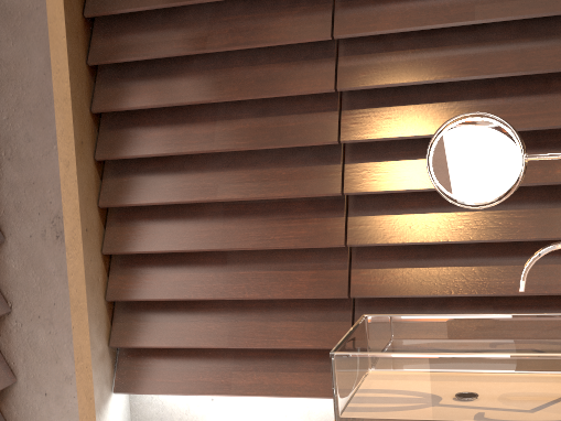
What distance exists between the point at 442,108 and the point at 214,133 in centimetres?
85

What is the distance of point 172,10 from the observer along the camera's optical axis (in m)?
3.81

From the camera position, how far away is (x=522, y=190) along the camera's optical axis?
3.55m

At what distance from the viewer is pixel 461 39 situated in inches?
139

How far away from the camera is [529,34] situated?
11.4ft

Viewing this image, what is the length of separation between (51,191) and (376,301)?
1.58 metres

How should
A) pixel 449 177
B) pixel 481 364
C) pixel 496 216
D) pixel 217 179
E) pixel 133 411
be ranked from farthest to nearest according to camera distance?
pixel 133 411 → pixel 217 179 → pixel 496 216 → pixel 449 177 → pixel 481 364

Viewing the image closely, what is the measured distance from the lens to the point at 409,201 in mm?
3634

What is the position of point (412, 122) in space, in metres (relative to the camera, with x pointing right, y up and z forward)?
(0.47, 0.31, 3.55)

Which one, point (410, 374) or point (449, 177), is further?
point (449, 177)

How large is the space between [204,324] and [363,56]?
1.19 metres

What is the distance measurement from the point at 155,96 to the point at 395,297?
1.18 m

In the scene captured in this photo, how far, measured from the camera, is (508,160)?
1891mm

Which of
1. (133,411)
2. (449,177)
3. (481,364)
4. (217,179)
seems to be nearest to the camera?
(481,364)

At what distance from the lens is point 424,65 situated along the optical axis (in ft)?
11.6

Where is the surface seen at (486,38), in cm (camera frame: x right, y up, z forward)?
(72, 60, 351)

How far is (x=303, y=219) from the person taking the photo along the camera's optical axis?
12.2ft

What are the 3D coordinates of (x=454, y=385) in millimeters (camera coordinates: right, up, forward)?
(276, -279, 1610)

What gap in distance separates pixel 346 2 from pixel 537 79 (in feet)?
2.37

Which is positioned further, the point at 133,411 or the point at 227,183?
the point at 133,411

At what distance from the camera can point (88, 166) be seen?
380 centimetres

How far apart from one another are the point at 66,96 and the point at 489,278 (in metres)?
1.72
